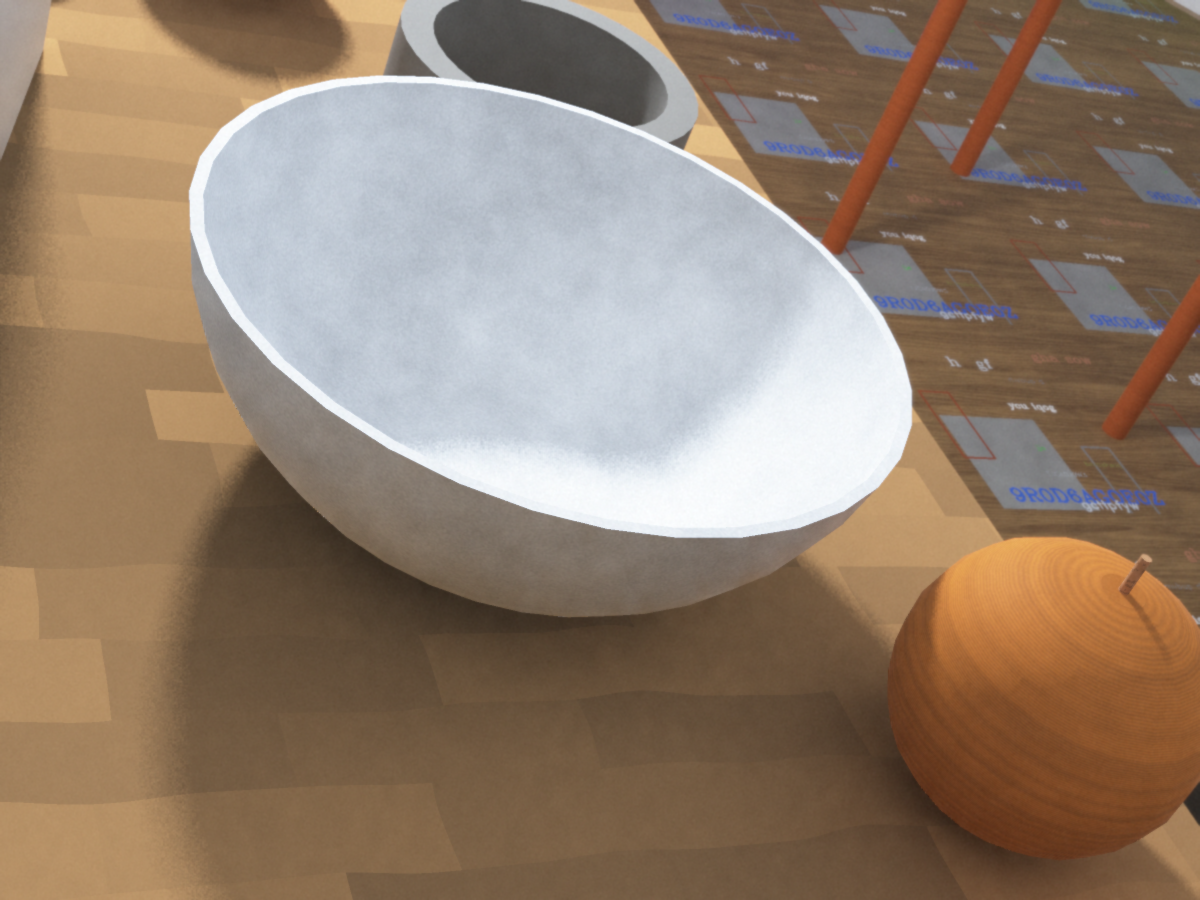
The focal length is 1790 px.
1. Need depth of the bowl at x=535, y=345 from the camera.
49.6 centimetres.
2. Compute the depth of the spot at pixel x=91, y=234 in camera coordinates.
48.5 centimetres.
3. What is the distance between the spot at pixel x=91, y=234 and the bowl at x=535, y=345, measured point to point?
12.4 centimetres.
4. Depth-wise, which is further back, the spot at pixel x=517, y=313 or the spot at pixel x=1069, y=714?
The spot at pixel x=517, y=313.
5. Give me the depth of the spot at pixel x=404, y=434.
45.7 centimetres.
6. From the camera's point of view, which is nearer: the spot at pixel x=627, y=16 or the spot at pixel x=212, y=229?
The spot at pixel x=212, y=229.
